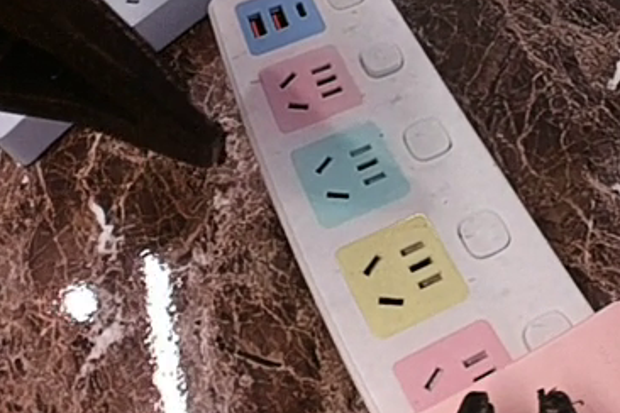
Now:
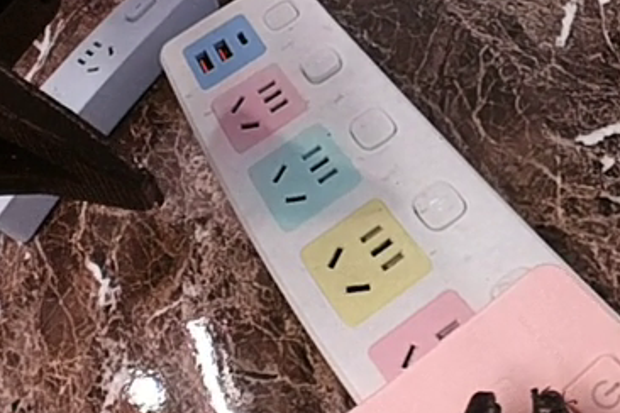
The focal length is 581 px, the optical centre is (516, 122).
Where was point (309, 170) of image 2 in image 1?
[355, 168]
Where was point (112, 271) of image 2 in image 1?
[117, 219]
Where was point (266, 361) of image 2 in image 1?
[272, 347]
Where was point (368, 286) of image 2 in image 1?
[401, 301]
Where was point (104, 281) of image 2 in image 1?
[106, 227]
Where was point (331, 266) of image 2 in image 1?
[366, 273]
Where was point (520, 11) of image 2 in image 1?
[578, 44]
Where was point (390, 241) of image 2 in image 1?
[430, 260]
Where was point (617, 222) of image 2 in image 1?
out of view
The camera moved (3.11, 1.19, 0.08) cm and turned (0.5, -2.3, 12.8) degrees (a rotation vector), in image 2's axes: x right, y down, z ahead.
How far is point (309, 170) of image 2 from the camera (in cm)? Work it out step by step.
Same point in image 1: (355, 168)
Lens distortion: too large to triangulate
Depth by eye ≈ 19.9 cm
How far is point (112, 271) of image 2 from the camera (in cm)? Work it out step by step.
Same point in image 1: (117, 219)
Lens distortion: too large to triangulate
Depth by eye ≈ 20.4 cm
